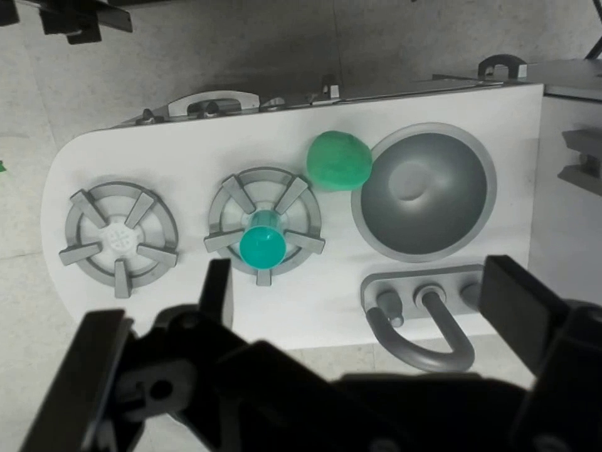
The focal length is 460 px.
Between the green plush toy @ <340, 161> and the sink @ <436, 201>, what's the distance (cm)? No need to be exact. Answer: around 14 centimetres
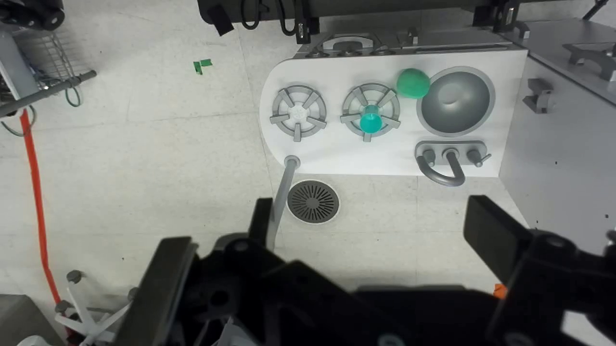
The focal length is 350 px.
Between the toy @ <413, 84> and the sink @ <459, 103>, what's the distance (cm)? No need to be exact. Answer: around 13 centimetres
